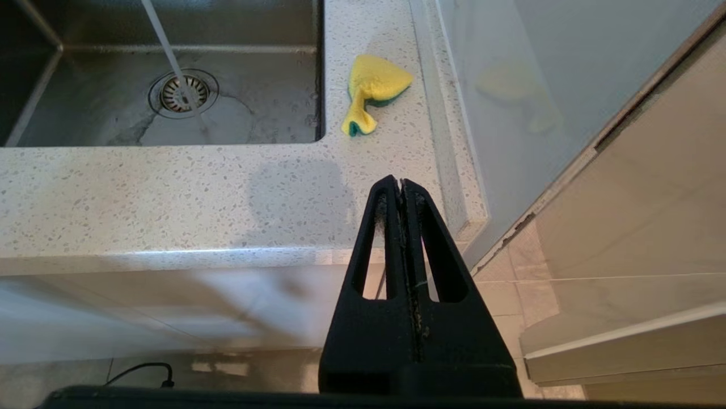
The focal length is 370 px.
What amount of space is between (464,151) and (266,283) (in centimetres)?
21.7

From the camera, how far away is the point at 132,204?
0.294 meters

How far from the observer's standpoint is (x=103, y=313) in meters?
0.401

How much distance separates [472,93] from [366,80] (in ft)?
0.350

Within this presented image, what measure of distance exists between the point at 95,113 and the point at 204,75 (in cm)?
18.6

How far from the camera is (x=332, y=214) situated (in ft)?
0.988

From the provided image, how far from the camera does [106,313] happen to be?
40.2 cm

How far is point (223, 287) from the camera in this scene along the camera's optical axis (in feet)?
1.165

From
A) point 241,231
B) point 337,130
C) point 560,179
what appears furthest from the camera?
point 337,130

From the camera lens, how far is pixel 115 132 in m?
0.589

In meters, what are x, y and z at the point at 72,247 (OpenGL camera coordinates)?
(-0.222, -0.031, -0.275)

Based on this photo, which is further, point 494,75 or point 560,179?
point 494,75

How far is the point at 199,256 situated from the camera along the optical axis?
28.6cm

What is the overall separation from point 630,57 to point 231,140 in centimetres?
56.1

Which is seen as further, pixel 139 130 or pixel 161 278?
pixel 139 130

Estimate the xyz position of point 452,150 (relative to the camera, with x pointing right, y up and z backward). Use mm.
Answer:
(71, 45, -297)

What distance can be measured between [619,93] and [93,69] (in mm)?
791

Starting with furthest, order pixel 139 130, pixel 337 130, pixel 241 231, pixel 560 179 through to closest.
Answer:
pixel 139 130 → pixel 337 130 → pixel 241 231 → pixel 560 179

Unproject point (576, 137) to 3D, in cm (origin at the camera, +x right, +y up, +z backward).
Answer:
(9.8, 3.2, -16.8)

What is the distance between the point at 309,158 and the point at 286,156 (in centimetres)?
2.1

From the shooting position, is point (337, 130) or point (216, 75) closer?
point (337, 130)

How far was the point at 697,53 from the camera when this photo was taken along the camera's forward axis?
0.116 metres

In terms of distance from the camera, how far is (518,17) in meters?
0.213
